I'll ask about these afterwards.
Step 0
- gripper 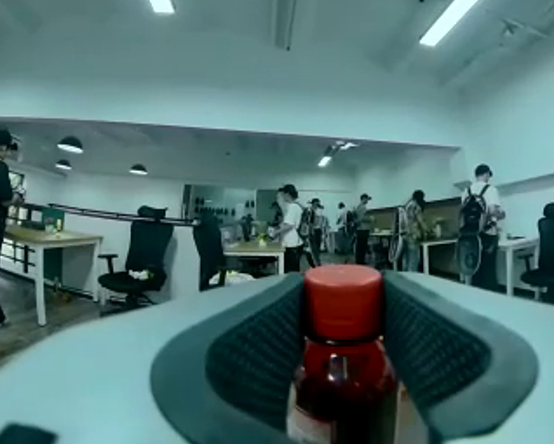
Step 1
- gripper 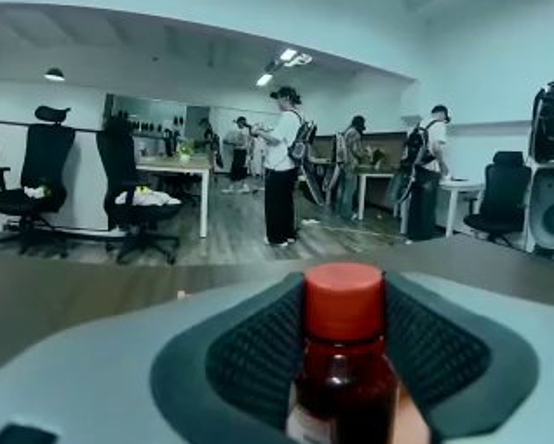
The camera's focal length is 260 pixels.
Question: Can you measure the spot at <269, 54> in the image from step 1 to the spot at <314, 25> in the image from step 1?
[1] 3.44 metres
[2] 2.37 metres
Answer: 2

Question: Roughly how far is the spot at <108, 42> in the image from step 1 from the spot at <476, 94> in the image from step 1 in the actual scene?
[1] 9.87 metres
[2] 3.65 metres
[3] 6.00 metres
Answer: 3

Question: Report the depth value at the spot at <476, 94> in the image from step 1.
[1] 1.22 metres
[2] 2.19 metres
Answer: 2

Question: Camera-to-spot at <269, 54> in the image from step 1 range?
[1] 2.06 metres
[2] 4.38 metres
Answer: 2

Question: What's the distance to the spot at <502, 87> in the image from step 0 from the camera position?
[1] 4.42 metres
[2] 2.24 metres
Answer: 2

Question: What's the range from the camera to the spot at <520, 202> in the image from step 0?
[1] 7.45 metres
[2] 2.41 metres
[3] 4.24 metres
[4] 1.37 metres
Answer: 2

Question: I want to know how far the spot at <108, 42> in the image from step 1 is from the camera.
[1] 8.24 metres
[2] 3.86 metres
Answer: 2

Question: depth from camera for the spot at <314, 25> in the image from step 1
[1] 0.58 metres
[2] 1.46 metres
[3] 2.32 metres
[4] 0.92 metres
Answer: 3

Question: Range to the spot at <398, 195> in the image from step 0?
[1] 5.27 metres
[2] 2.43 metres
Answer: 1

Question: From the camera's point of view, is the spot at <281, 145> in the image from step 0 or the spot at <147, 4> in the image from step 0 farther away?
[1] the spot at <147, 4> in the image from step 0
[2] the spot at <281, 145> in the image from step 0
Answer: 2

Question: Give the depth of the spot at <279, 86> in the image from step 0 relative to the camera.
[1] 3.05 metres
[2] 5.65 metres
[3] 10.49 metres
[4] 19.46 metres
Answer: 1

